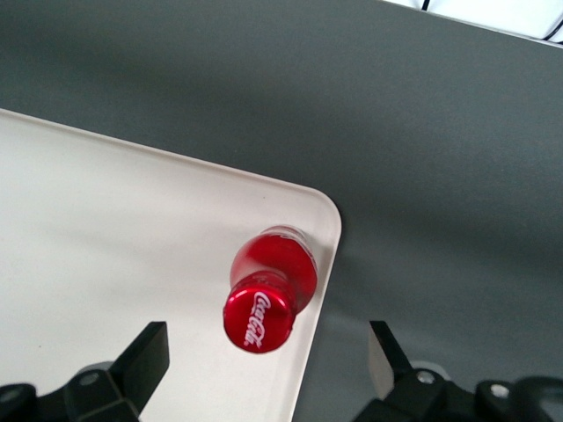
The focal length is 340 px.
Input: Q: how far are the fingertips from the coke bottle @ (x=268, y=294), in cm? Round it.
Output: Something like 3 centimetres.
